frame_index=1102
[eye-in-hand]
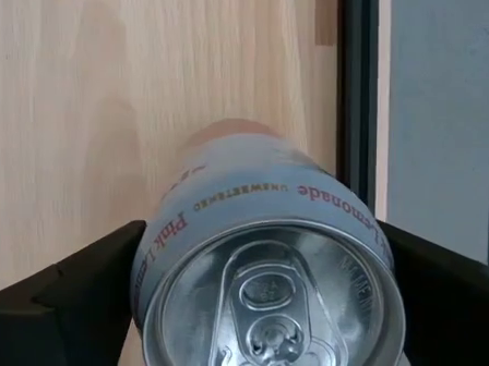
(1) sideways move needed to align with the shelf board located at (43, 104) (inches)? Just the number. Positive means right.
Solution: -4.0
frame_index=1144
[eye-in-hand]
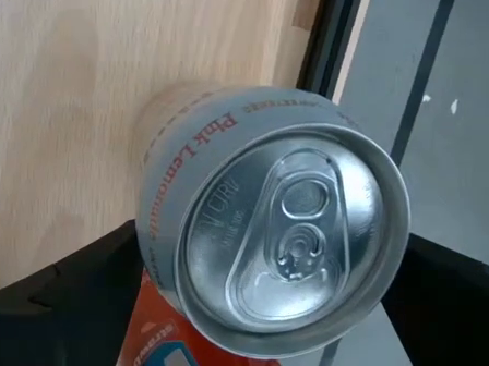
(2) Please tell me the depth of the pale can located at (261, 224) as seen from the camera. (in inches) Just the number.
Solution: 3.0
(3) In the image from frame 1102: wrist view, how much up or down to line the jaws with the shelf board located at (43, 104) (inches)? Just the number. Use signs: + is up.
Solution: 1.0
